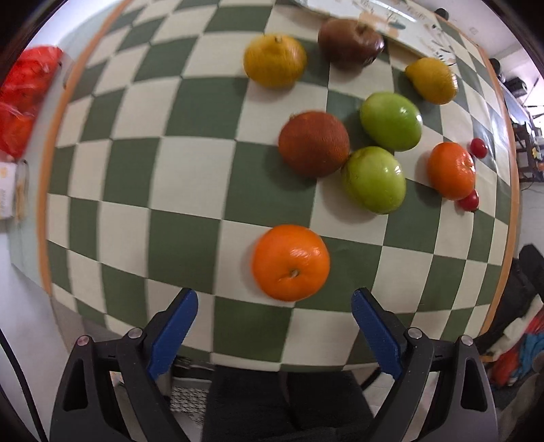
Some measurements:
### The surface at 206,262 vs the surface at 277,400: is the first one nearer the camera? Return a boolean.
True

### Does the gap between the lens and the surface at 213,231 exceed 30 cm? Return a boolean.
False

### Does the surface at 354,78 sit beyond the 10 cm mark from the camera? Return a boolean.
True

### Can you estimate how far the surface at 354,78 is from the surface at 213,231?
21.5 cm

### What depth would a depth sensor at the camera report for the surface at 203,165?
17.7 cm

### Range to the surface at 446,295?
19.5 cm

